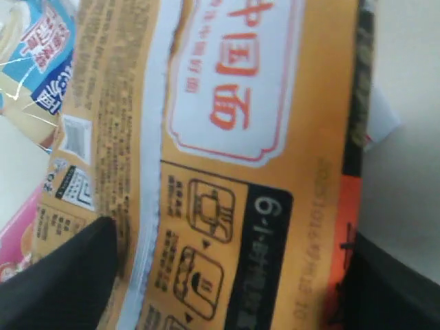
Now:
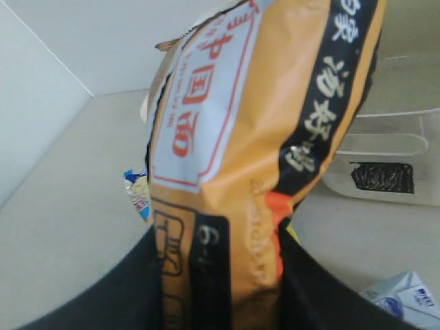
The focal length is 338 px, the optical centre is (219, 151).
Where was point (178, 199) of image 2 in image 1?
moved
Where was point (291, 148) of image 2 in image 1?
moved
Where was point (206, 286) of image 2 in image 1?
on the gripper
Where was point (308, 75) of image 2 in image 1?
moved
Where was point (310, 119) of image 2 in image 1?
moved
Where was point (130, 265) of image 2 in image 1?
on the gripper
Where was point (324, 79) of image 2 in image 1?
moved
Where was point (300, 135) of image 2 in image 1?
moved
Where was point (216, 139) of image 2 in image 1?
moved
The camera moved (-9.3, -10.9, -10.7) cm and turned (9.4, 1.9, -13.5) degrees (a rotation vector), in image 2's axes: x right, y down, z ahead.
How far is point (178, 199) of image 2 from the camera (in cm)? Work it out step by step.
Match in image 1: it moved, so can't triangulate
Depth by eye ≈ 7.9 cm
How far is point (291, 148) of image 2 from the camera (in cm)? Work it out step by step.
Match in image 1: it moved, so can't triangulate
Depth by eye ≈ 7.7 cm
